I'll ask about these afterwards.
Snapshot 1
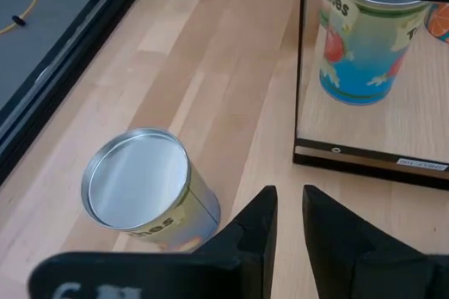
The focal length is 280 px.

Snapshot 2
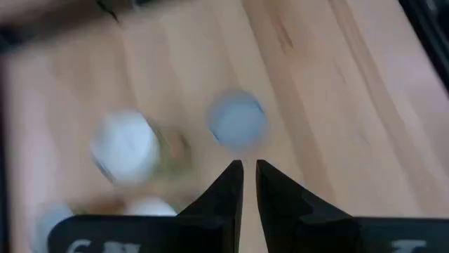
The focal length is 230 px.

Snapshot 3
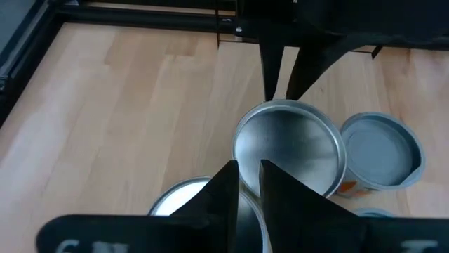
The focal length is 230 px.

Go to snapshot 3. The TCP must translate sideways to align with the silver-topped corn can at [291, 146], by 3 cm to the right.
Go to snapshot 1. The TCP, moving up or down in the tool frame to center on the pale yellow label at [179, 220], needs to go 5 cm down.
